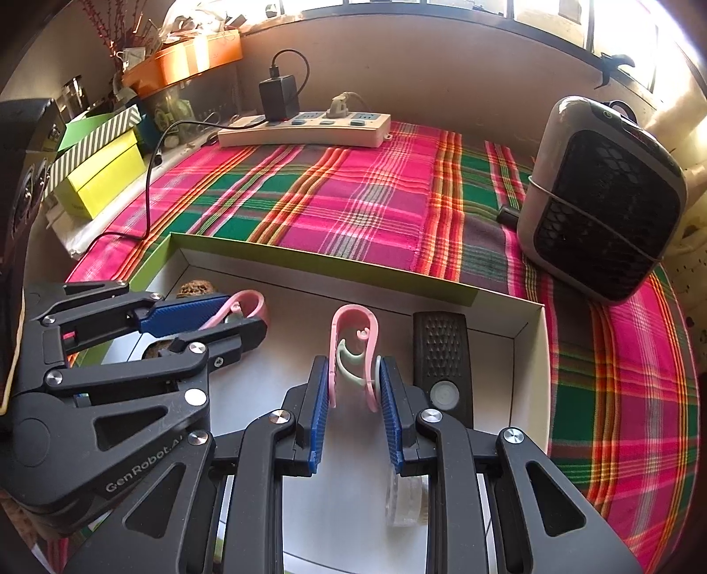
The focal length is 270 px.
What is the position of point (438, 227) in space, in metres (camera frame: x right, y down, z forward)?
(0.068, -0.054, 0.199)

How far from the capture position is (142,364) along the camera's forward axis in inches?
2.87

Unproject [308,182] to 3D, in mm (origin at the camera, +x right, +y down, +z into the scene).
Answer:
(-41, -110, 244)

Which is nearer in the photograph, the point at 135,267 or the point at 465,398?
the point at 465,398

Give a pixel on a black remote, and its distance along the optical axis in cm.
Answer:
(440, 353), 11.4 cm

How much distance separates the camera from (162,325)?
11.2 centimetres

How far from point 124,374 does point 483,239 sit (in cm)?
22.9

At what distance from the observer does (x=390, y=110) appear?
0.394 metres

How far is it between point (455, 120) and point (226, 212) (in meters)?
0.386

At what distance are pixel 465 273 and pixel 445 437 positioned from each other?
0.128 m

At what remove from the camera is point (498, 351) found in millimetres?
134

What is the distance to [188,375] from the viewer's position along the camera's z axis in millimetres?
84

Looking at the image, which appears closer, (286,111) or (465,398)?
(465,398)

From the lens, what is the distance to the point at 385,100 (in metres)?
0.385

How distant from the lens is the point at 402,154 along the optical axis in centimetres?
28.0

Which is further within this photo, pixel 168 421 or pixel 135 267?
pixel 135 267

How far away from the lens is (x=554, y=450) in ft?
0.324

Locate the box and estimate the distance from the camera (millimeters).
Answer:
[327,261], 137 millimeters

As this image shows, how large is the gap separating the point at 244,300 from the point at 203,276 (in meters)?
0.062

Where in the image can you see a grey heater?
(606,199)
